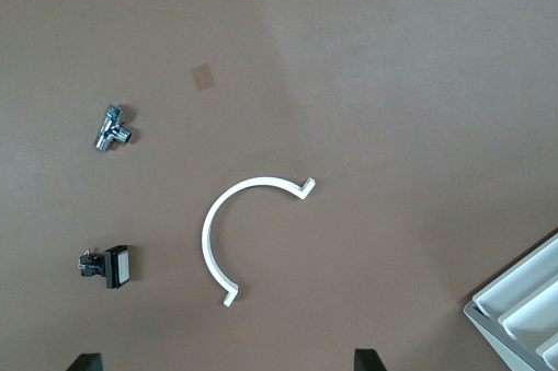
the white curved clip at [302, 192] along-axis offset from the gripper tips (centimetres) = 37.7
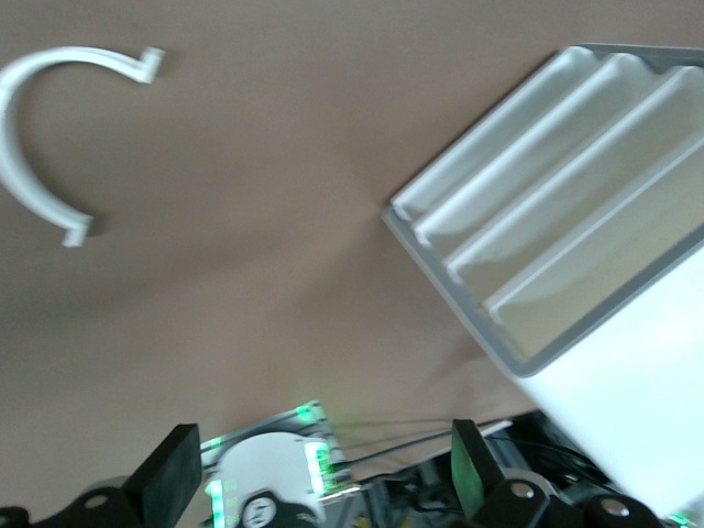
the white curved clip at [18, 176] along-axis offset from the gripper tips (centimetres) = 21.4
